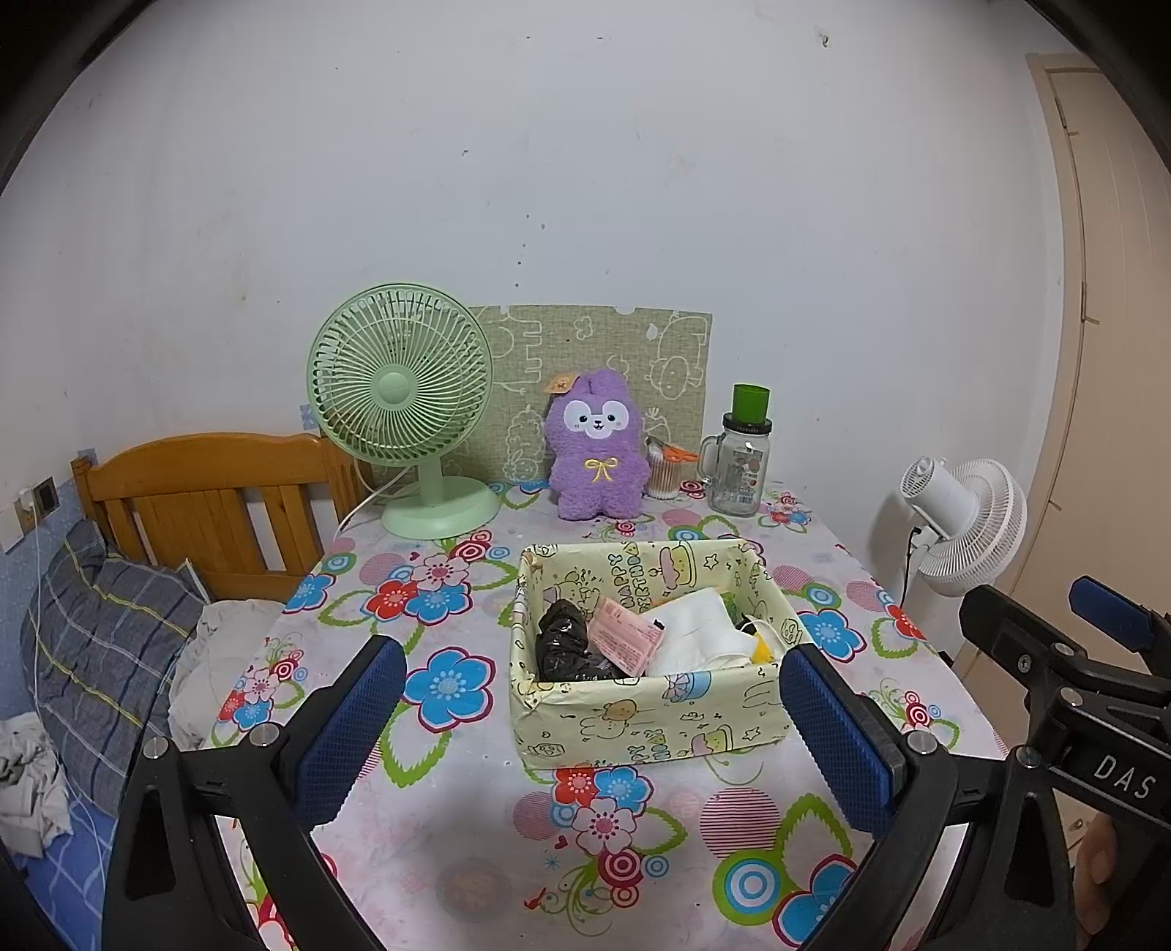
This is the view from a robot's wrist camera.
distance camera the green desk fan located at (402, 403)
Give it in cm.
44.4 cm
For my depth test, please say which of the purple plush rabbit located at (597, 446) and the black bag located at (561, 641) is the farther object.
the purple plush rabbit
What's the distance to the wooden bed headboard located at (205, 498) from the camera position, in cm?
65.3 cm
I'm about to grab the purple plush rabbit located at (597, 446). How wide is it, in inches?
5.3 in
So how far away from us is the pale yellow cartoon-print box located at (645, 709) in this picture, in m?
0.244 m
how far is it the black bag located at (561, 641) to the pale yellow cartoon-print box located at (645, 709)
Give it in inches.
3.1 in
